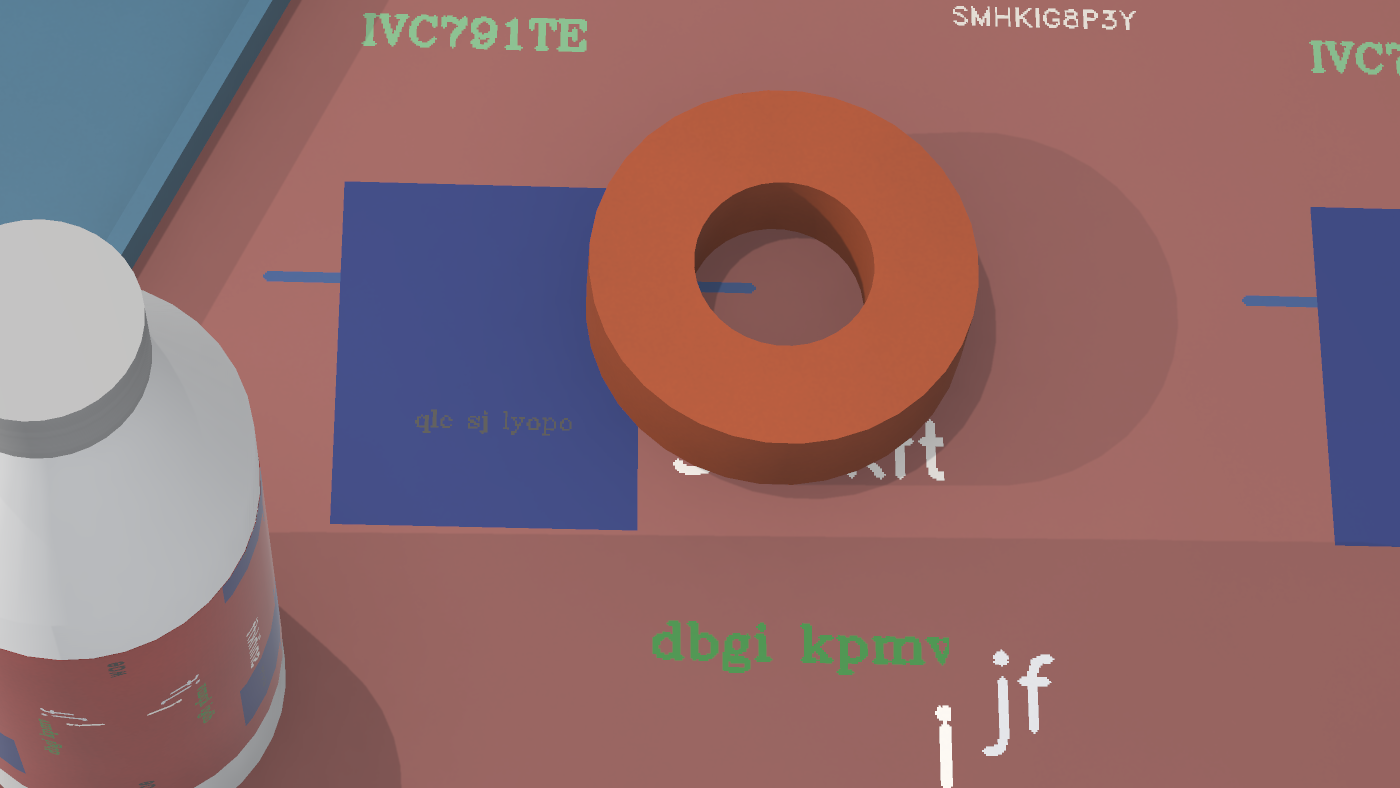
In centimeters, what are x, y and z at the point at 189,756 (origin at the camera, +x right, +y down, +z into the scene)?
(-8.3, 5.9, 59.9)

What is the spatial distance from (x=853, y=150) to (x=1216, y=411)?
0.08 meters

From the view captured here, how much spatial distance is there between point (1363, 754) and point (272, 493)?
19.6 centimetres

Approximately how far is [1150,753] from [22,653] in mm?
204

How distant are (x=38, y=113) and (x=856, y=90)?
151mm

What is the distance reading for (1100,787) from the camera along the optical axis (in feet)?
2.10

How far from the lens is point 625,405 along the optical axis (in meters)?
0.66

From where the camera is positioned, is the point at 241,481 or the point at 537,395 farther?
the point at 537,395

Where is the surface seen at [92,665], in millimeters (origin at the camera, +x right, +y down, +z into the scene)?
(-90, 40, 546)

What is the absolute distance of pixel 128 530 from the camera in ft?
1.71

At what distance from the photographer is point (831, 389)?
2.115 feet

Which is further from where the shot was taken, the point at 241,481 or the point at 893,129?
the point at 893,129

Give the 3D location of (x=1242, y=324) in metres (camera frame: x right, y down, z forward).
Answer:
(0.099, -0.013, 0.676)

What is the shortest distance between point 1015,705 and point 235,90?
182 millimetres

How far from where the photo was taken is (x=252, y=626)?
57.9cm

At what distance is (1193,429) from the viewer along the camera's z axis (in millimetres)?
667

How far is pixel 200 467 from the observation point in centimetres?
52.9

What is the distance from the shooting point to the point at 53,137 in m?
0.67

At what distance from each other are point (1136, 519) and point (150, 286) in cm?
18.1

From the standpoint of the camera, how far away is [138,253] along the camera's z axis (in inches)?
26.24
